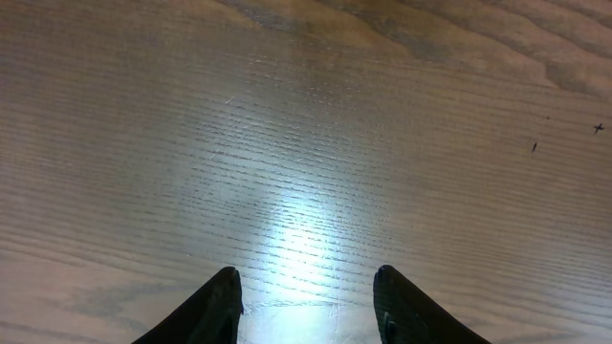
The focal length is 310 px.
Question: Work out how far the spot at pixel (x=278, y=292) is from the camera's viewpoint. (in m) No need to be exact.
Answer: 0.23 meters

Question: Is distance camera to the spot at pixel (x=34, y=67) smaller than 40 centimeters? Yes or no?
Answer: yes

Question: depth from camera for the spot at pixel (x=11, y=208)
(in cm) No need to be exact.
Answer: 20 centimeters

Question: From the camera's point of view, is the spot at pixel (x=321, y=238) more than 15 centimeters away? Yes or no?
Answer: yes

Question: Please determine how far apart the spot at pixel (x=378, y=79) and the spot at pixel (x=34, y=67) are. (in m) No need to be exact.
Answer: 0.19 meters

